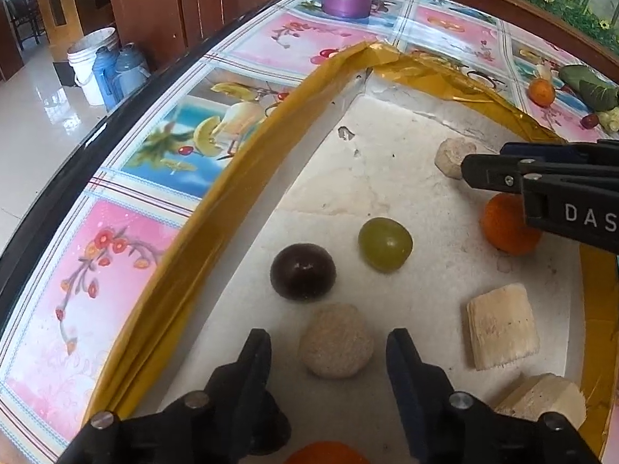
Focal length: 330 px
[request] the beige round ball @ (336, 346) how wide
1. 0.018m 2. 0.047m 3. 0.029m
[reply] 3
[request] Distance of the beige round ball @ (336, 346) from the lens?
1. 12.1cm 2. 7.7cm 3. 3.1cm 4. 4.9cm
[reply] 1
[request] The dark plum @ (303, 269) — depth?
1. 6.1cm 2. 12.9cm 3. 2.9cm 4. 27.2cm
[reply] 2
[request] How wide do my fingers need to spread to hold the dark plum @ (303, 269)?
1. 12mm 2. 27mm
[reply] 2
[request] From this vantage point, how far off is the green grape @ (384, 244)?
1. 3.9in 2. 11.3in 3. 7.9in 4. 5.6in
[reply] 4
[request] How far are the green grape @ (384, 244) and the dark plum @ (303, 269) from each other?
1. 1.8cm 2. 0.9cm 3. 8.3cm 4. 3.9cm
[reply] 4
